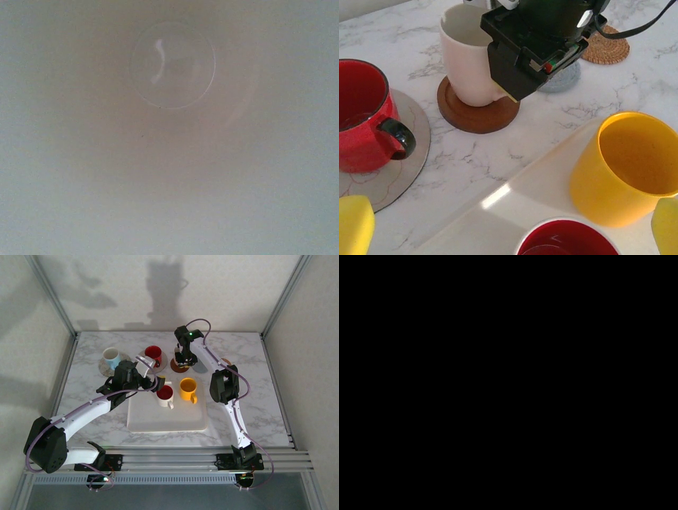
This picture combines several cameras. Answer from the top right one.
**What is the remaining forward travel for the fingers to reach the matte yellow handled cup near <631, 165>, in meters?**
Close to 0.170 meters.

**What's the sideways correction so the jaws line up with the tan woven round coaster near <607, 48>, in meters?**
Approximately 0.152 meters to the right.

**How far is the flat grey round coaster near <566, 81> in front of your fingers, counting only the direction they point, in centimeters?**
31.0 centimeters more.

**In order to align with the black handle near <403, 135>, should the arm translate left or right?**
Left for the black handle near <403, 135>.

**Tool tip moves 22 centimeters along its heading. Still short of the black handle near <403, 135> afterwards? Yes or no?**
No.

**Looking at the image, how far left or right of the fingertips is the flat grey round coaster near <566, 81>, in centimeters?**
7.4 centimeters to the right to line up with the flat grey round coaster near <566, 81>.

